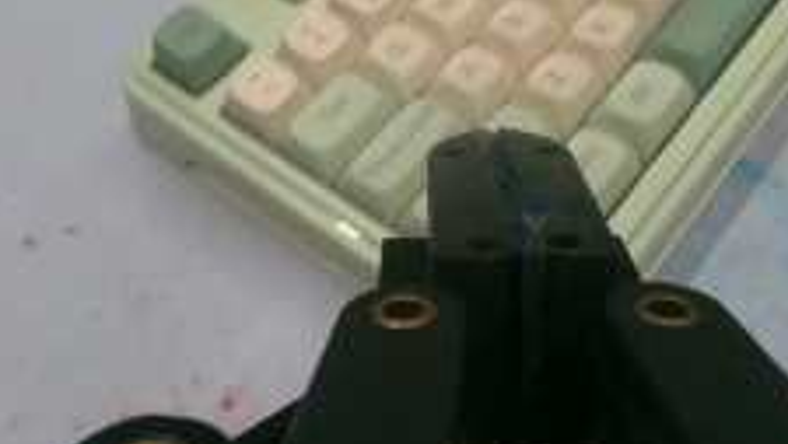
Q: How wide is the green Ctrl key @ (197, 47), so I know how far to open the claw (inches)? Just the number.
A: 0.8
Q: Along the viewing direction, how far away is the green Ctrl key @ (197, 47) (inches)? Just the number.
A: 7.5
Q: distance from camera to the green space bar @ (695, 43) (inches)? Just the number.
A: 7.1
